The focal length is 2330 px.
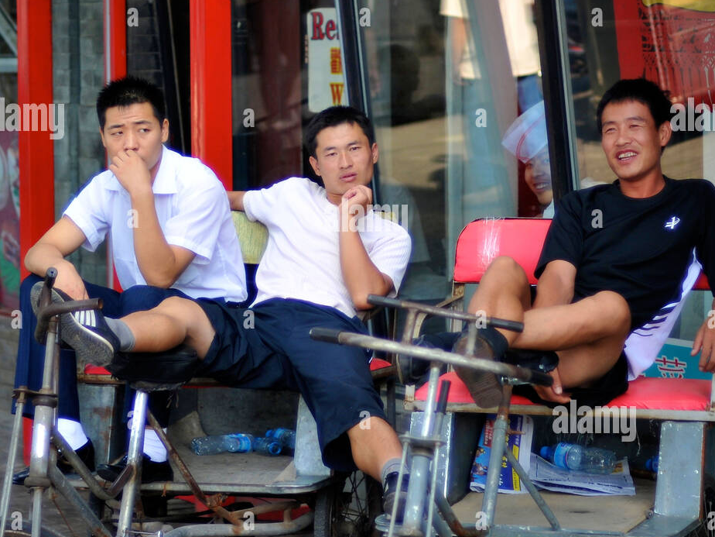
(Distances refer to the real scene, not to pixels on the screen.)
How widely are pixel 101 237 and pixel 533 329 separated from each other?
8.70 ft

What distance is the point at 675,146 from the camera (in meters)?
10.3

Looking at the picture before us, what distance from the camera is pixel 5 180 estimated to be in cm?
1537

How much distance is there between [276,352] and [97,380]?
26.5 inches

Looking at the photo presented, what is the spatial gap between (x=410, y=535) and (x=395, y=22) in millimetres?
6405

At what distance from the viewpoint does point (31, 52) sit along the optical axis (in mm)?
11914

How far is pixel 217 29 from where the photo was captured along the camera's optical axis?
34.5 ft

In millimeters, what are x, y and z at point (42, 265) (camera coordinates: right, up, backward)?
(-1168, 11, -8653)

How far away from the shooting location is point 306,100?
1301 centimetres

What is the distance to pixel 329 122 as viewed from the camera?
30.3 feet

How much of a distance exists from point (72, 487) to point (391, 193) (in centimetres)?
532

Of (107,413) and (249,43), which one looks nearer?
(107,413)

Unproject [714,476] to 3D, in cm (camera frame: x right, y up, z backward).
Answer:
(121, -70, -789)

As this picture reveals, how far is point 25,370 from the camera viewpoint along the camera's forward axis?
8264 millimetres

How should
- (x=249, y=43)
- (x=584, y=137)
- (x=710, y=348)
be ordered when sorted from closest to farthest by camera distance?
(x=710, y=348) → (x=584, y=137) → (x=249, y=43)

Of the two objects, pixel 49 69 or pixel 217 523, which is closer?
pixel 217 523

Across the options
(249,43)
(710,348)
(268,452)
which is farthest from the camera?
(249,43)

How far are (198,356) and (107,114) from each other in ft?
4.79

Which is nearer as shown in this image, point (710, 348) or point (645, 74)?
point (710, 348)

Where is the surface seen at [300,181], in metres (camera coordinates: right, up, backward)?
(-0.23, 0.36, -9.60)

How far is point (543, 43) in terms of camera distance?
34.7 feet

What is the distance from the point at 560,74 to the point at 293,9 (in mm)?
2816

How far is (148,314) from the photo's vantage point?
308 inches
